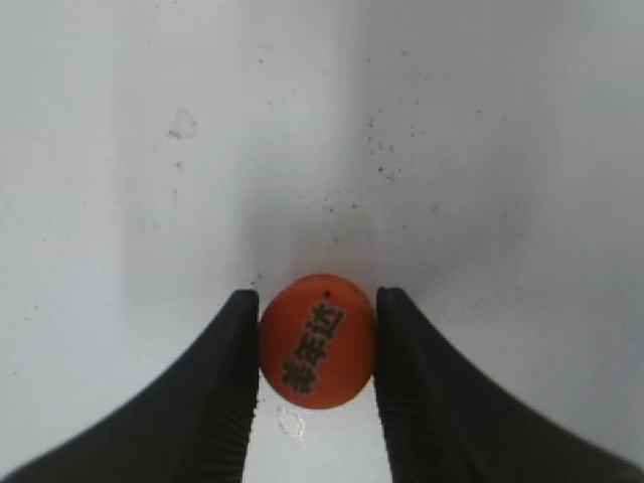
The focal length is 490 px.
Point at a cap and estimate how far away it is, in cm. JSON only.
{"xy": [317, 341], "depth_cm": 11.0}
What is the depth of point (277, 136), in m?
0.134
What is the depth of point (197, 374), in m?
0.082
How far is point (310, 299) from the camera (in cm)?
11.2
